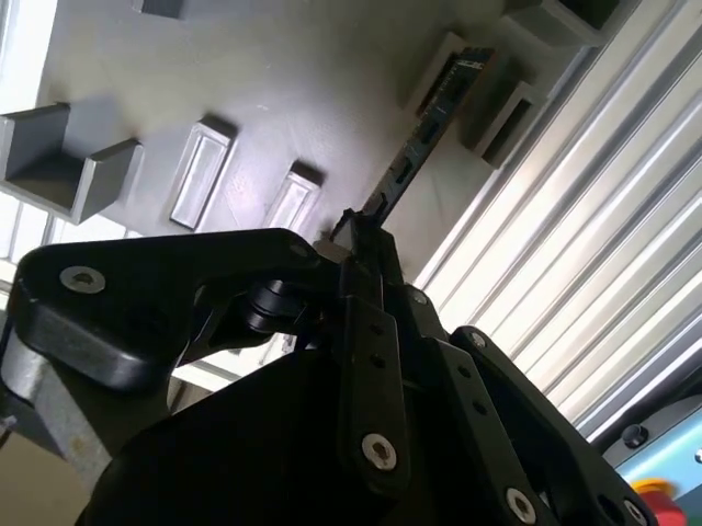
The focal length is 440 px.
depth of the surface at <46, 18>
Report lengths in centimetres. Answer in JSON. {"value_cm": 19.0}
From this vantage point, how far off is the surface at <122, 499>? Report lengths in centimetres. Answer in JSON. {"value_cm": 5.0}
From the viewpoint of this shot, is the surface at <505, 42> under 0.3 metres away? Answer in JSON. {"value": true}
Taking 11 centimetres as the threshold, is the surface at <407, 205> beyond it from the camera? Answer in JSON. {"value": true}
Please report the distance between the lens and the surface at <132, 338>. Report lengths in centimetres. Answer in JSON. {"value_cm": 6.7}
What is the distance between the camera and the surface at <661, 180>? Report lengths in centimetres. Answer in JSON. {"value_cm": 22.6}
